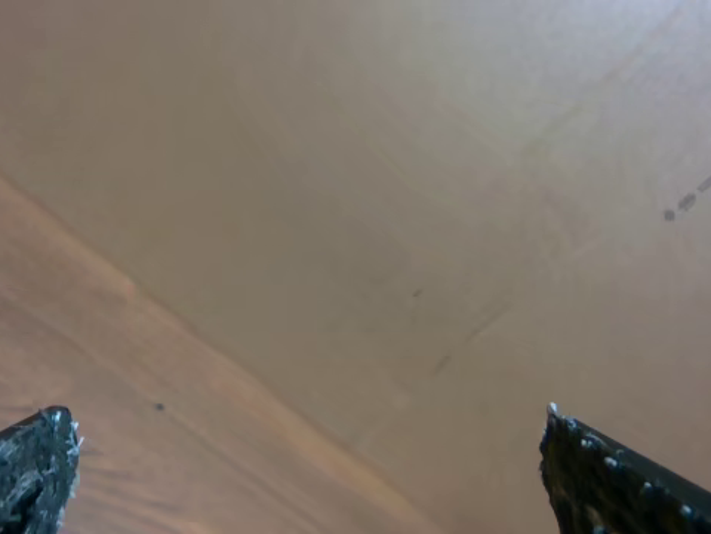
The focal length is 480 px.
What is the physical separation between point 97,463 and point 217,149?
1.162 feet

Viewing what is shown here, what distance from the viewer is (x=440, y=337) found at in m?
0.648

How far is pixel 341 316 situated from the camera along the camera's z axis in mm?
630

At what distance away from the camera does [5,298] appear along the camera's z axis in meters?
0.420

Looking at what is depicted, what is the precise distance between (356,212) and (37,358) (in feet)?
1.207

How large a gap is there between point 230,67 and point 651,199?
1.721ft

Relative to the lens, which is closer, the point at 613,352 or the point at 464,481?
the point at 613,352

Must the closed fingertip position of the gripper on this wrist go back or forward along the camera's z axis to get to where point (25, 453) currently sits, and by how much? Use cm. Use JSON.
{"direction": "back", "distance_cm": 2.2}

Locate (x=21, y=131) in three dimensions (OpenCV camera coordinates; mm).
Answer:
(-394, -160, 535)

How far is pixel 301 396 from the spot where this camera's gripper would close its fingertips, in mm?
588

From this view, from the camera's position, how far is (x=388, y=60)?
54.2 centimetres

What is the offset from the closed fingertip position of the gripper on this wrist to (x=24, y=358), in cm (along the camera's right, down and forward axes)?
(-27.5, 4.4, 29.3)

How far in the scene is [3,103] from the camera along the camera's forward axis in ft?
1.723

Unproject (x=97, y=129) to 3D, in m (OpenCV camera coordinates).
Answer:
(-0.304, -0.161, 0.541)

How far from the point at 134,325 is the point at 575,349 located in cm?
56.5

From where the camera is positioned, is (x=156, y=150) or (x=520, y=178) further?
(x=520, y=178)

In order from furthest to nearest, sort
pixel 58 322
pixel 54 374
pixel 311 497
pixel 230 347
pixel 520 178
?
1. pixel 230 347
2. pixel 520 178
3. pixel 311 497
4. pixel 58 322
5. pixel 54 374

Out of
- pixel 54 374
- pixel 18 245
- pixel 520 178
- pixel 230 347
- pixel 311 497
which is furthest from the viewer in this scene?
pixel 230 347

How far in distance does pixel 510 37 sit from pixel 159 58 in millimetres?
393

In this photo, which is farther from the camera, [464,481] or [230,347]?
[464,481]

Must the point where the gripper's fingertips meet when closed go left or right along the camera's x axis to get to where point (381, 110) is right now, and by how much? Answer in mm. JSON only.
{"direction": "right", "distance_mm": 37}

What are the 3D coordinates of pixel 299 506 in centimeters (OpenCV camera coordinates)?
(-6.1, 26.0, 51.7)

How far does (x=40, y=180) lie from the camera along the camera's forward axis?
0.552 m

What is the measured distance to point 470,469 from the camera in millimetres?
715

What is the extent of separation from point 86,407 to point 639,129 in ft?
2.154

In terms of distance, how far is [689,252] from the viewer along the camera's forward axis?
633 millimetres

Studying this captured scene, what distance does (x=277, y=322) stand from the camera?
62.6cm
